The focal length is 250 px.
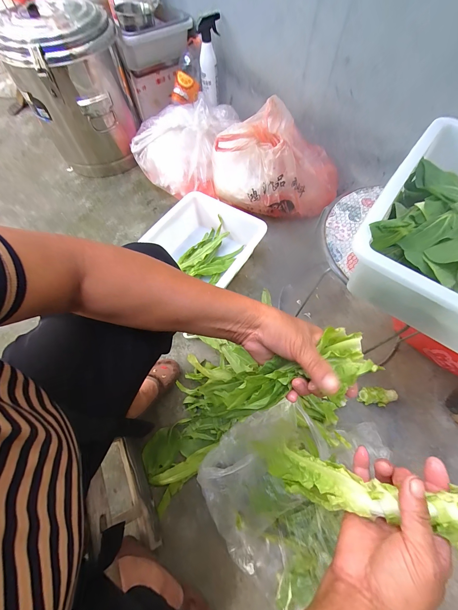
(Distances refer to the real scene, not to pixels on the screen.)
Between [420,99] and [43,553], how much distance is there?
1017 millimetres

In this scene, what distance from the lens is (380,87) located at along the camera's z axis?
666 millimetres

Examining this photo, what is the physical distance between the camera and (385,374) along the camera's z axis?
0.66 m

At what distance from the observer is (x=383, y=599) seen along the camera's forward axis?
182 millimetres

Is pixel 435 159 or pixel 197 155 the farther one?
pixel 197 155

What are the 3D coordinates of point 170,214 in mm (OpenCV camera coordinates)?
(-170, -263, 735)

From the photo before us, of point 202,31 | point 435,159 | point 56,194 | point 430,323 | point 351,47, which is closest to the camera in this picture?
point 430,323

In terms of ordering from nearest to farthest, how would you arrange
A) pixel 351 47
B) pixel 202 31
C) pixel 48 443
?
pixel 48 443
pixel 351 47
pixel 202 31

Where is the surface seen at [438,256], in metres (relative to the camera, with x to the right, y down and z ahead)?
(0.258, -0.060, 0.314)

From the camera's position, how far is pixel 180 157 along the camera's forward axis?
0.77 metres

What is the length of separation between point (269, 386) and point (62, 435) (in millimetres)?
211

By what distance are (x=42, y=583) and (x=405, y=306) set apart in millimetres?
467

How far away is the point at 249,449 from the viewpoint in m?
0.48

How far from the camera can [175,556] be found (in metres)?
0.51

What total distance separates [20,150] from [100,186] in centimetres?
51.3

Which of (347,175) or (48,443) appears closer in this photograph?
(48,443)

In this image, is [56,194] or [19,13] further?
[56,194]

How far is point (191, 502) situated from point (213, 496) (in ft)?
0.46

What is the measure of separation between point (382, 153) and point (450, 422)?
0.73 metres

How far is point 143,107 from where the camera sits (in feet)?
3.34

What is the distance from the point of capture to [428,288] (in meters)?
0.29

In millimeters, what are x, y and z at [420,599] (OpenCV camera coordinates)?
(132, 203, 175)

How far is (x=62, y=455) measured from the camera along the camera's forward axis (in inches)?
8.88
